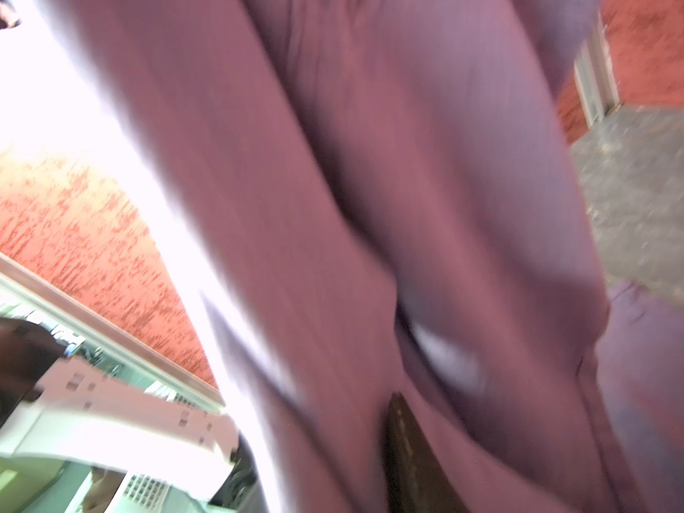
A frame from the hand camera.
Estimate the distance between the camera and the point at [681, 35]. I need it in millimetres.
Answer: 390 mm
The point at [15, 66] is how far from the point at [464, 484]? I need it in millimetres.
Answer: 705 mm
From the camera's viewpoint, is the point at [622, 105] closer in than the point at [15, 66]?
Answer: nope
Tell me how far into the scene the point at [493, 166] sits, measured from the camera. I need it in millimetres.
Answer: 96 mm
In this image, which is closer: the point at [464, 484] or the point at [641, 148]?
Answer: the point at [464, 484]
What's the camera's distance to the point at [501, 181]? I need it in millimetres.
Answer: 98 mm
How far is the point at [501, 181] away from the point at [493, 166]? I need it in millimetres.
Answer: 6 mm
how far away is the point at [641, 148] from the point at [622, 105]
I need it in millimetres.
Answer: 155 mm
